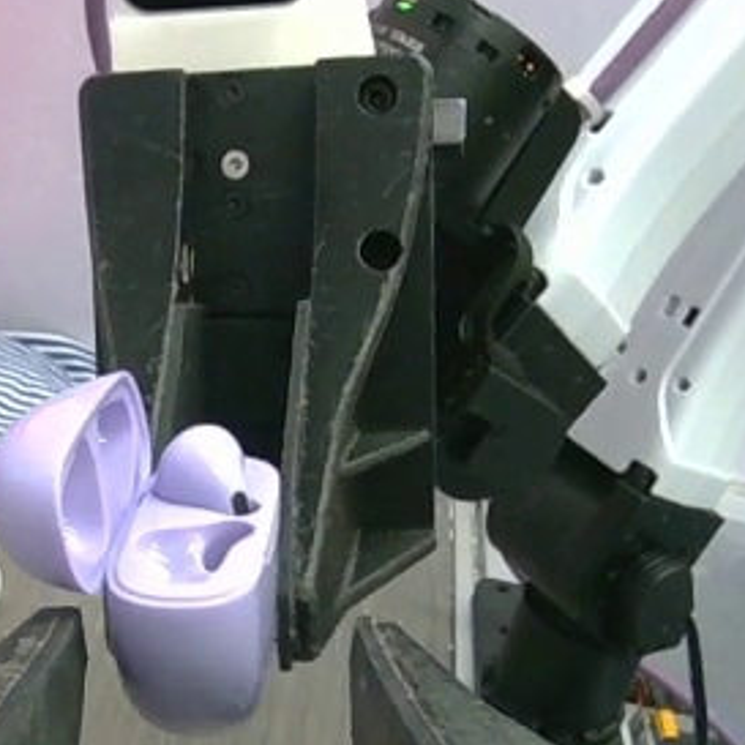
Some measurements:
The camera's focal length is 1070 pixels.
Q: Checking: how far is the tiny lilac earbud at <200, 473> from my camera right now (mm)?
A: 152 millimetres
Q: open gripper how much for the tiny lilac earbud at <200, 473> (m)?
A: 0.013 metres
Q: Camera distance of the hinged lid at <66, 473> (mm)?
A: 134 millimetres
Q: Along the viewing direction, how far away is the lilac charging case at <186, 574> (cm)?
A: 13.6 centimetres
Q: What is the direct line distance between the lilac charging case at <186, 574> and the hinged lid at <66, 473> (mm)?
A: 20 millimetres
